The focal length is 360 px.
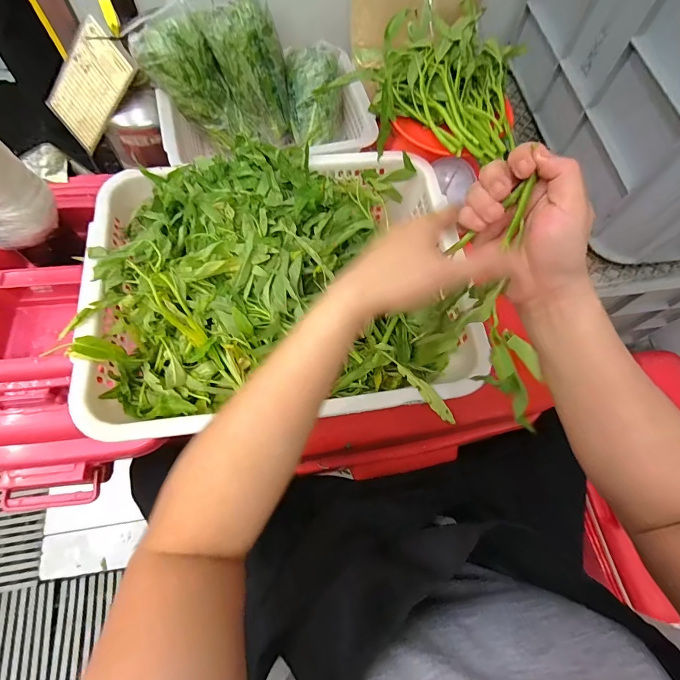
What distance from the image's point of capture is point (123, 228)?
0.462m

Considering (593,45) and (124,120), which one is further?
(124,120)

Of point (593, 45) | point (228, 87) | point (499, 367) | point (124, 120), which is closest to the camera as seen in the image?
point (499, 367)

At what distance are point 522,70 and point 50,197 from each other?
0.747 metres

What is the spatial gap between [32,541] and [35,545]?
0.70 inches

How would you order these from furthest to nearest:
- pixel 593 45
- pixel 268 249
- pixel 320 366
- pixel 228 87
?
1. pixel 228 87
2. pixel 593 45
3. pixel 268 249
4. pixel 320 366

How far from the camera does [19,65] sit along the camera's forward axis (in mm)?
1026

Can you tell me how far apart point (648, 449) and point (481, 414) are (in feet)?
0.751

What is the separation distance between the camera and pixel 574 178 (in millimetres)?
239

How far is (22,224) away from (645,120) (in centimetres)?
73.0

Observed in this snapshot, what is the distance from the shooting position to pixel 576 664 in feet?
0.571

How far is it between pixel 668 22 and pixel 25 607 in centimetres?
151.6

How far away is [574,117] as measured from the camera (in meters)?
0.522

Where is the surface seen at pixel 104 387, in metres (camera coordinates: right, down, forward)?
(-0.250, 0.051, 0.386)

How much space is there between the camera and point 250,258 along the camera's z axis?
39.1 centimetres

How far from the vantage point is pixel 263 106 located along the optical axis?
22.94 inches

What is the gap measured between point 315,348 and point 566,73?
591 millimetres

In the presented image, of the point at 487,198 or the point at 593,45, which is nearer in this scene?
the point at 487,198

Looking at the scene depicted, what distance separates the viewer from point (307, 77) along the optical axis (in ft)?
1.869

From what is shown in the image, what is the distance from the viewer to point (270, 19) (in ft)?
1.695

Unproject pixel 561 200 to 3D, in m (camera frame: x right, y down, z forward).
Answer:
(0.149, -0.094, 0.246)

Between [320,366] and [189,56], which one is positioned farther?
[189,56]

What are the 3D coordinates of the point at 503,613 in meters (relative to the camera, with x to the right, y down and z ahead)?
(0.093, 0.156, 0.208)
